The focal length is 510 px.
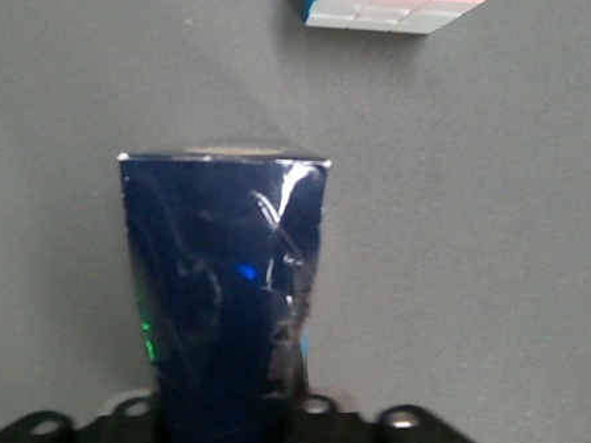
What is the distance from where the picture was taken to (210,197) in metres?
0.091

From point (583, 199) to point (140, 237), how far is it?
203mm

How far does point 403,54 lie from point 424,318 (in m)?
0.111

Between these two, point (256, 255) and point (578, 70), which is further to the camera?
point (578, 70)

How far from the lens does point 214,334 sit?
3.90 inches

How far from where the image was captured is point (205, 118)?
202mm

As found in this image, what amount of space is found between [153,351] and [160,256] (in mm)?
21

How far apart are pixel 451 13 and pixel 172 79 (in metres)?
0.106

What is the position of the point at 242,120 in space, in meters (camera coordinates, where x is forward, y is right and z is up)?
(0.204, -0.022, 0.041)

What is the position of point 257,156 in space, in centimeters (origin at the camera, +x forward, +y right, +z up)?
(9.3, -0.7, 1.2)

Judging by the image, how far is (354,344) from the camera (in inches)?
8.71

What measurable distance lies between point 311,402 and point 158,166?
0.213 ft

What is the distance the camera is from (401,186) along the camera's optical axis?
8.48 inches

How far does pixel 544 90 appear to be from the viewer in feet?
0.711

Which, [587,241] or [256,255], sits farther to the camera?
[587,241]

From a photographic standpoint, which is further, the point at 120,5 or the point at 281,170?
the point at 120,5

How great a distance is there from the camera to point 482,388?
232 millimetres

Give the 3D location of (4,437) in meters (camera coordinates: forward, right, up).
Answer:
(0.106, -0.061, -0.045)

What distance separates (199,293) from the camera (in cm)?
9.7

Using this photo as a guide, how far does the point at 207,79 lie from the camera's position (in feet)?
0.658

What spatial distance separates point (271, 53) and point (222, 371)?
13.9cm
